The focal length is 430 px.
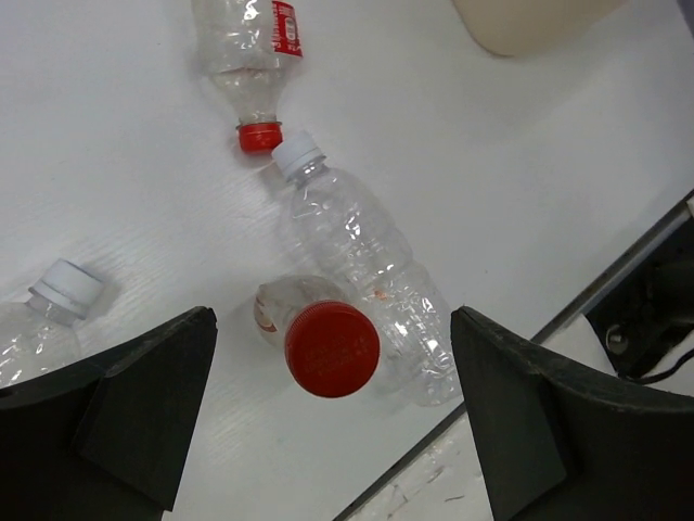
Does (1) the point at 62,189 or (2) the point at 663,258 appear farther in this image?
(2) the point at 663,258

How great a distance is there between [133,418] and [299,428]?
234mm

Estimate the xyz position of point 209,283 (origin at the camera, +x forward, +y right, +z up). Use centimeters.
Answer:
(29.6, -9.8, -1.2)

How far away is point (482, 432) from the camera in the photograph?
0.118 meters

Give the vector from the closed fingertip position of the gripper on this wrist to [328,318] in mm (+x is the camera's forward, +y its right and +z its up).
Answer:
(22, -3, -5)

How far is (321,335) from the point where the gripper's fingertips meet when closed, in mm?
25

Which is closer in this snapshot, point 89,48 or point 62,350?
point 62,350

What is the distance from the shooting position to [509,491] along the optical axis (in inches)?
3.90

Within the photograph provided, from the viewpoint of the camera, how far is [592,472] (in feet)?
0.217

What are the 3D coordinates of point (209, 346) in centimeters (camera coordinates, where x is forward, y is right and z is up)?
(14.5, -4.8, -2.7)

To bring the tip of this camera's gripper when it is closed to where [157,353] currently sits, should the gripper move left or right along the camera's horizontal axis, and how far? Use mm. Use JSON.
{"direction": "left", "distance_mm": 42}

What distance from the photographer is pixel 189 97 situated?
0.299 metres

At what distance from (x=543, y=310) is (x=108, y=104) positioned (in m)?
0.392

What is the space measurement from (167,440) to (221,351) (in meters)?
0.190

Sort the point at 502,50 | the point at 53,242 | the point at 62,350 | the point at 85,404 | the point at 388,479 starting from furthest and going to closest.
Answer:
1. the point at 502,50
2. the point at 388,479
3. the point at 53,242
4. the point at 62,350
5. the point at 85,404

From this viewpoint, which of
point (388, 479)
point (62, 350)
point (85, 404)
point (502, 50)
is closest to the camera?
point (85, 404)

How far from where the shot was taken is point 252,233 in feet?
1.011

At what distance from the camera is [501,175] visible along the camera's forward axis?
0.388 meters

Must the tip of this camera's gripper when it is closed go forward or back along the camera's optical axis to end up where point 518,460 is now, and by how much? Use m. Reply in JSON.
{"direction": "back", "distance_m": 0.056}

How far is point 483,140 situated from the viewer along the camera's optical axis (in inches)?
15.11

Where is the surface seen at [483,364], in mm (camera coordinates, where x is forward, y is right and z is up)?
(117, 37, -27)

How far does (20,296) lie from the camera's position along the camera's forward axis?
0.258 meters

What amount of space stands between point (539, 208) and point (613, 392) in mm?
363

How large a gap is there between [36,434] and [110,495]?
0.093 ft

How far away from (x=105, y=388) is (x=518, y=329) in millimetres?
365

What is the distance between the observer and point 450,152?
1.217 ft

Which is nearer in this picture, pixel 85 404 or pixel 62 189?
pixel 85 404
